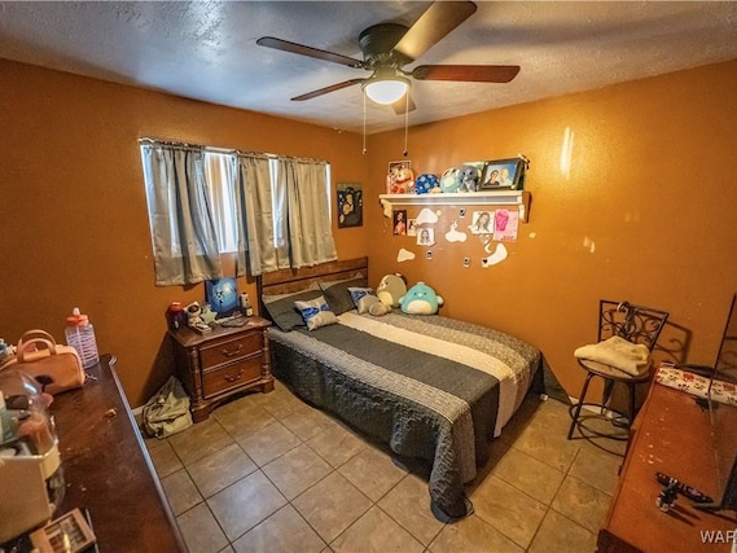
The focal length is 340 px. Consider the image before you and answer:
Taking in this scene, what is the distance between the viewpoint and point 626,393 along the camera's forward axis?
2525mm

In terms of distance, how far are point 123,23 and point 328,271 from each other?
247 cm

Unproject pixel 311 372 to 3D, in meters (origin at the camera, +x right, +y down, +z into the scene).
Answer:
(-0.44, 0.73, 2.59)

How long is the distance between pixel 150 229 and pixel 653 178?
337 cm

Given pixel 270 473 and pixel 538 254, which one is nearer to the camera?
pixel 270 473

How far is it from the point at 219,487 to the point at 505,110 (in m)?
3.28

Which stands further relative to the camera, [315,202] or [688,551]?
[315,202]

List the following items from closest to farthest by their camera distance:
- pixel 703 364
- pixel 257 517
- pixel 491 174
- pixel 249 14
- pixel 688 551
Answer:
pixel 688 551 < pixel 249 14 < pixel 257 517 < pixel 703 364 < pixel 491 174

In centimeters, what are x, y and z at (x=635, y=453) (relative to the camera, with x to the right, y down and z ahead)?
(104, 70, 137)

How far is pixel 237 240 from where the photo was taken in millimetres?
2862

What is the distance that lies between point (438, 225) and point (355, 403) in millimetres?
1867

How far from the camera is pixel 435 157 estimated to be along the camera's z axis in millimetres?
3229

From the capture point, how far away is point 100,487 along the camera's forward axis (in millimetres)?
951

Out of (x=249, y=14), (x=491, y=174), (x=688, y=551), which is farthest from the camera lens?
(x=491, y=174)

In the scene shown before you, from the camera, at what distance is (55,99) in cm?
192

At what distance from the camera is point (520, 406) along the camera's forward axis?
2.62 m

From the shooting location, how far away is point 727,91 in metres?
1.95

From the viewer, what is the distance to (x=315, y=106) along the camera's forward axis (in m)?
2.65

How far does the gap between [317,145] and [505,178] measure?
1.75 meters

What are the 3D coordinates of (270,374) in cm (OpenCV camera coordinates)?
(-83, 83, 285)

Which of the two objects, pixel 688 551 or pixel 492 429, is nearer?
pixel 688 551

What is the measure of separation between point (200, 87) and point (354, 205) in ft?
6.13

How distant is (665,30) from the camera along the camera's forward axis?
62.1 inches
